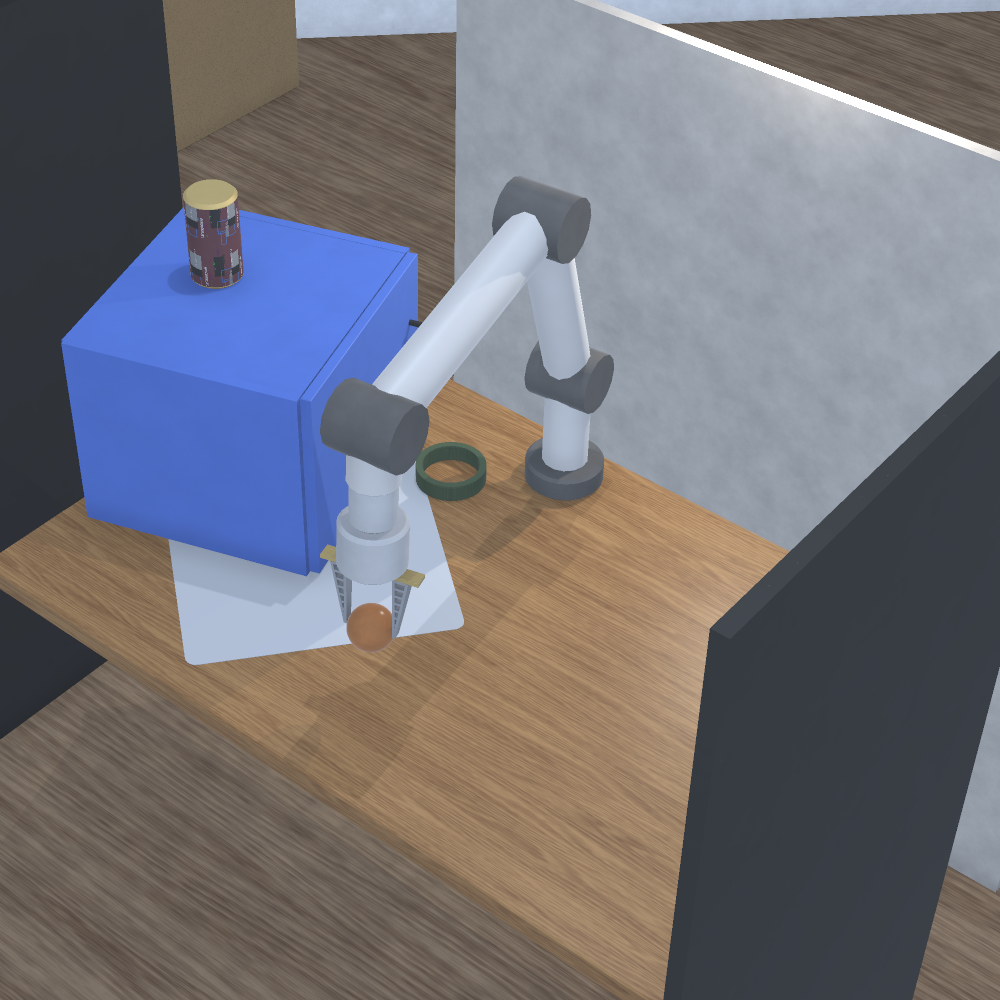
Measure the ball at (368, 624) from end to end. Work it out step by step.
Real span ≈ 5.4 cm
Opposite edges: (368, 603), (370, 651)
Apparent span = sqrt((370 - 368)^2 + (651 - 603)^2) = 48 px
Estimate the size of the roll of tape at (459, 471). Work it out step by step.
Real span ≈ 9.0 cm
Opposite edges: (416, 471), (485, 471)
Apparent span = 485 - 416 = 69 px
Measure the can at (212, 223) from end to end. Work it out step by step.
Real span ≈ 13.3 cm
Opposite edges: (209, 179), (218, 288)
Apparent span = sqrt((218 - 209)^2 + (288 - 179)^2) = 109 px
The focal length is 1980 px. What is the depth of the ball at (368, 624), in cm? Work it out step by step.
Distance = focal length * real span / apparent span = 1980 * 5.4 / 48 = 222.8 cm
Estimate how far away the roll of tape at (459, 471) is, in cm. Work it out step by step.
Distance = focal length * real span / apparent span = 1980 * 9.0 / 69 = 258.3 cm
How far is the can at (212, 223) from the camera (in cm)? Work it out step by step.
Distance = focal length * real span / apparent span = 1980 * 13.3 / 109 = 241.6 cm
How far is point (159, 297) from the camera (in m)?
2.445
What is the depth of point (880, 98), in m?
4.864
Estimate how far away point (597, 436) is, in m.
3.061
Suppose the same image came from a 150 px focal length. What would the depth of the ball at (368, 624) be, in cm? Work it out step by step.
Distance = focal length * real span / apparent span = 150 * 5.4 / 48 = 16.9 cm
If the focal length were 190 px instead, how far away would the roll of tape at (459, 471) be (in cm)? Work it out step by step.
Distance = focal length * real span / apparent span = 190 * 9.0 / 69 = 24.8 cm
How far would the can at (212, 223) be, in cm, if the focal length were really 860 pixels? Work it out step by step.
Distance = focal length * real span / apparent span = 860 * 13.3 / 109 = 104.9 cm
